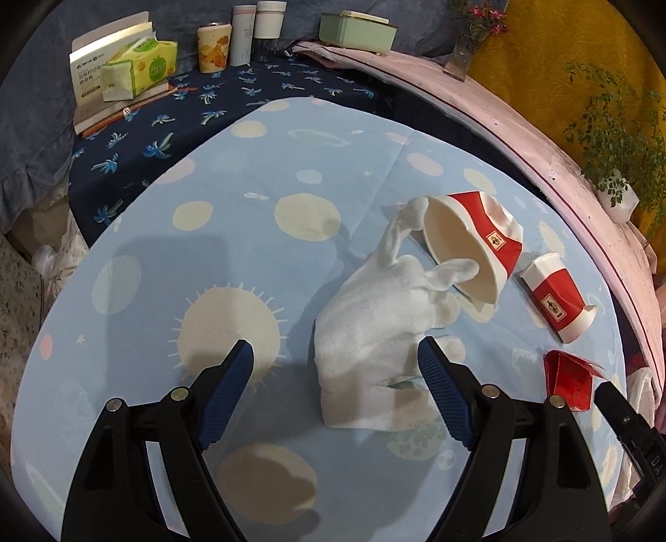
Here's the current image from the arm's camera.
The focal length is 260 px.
Which sits in front relative to the camera, the surface at (208, 340) or the surface at (307, 225)? Answer in JSON.
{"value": "surface at (208, 340)"}

Which sits in front relative to the camera, the surface at (197, 98) or the surface at (176, 277)? Answer in JSON.
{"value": "surface at (176, 277)"}

Which sits in front relative to the camera, the surface at (203, 337) or the surface at (254, 202)? Answer in JSON.
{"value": "surface at (203, 337)"}

From where this photo was taken, how far away is the surface at (521, 196) in mm? Answer in JSON.
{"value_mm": 296}

how far is it the surface at (307, 225) to the surface at (176, 277)
(Unit: mm) Answer in JSON.
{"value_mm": 100}

How far is the surface at (521, 196) to the surface at (208, 340) in mm? Answer in JSON.
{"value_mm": 416}

Distance from the surface at (254, 202) to the surface at (203, 337) in mm? Answer in JSON.
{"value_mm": 111}

